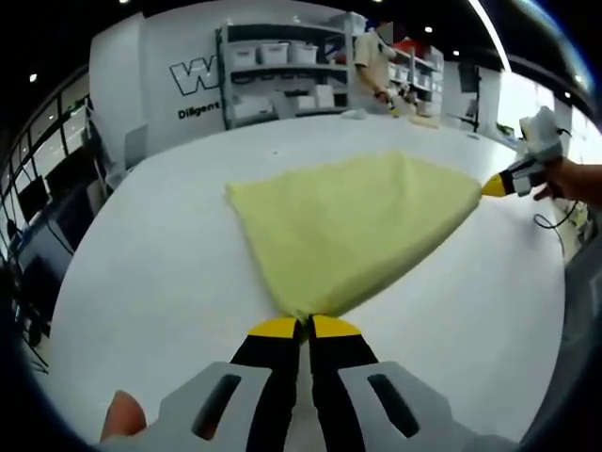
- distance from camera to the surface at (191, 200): 27.8 centimeters.
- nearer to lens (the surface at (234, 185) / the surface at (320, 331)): The surface at (320, 331).
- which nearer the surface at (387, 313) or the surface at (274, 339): The surface at (274, 339).
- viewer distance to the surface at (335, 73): 236.4 centimeters.
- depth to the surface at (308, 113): 209.2 centimeters.
